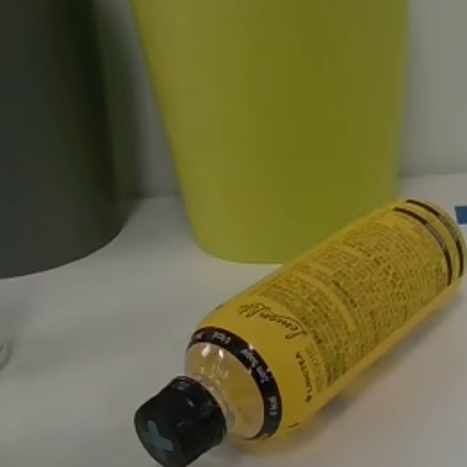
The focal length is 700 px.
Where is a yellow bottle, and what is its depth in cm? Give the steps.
Pixel: (273, 355)
Opposite edges: (260, 282), (340, 389)
Span in the image = sqrt((340 - 260)^2 + (389 - 282)^2) = 134 px
Physical span ≈ 5.9 cm
Depth = focal length * physical span / span in the image = 700 * 5.9 / 134 = 30.8 cm
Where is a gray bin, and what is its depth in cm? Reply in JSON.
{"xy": [6, 50], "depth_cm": 45.3}
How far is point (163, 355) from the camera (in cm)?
39.7
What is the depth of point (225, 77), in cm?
42.4
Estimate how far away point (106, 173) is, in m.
0.558
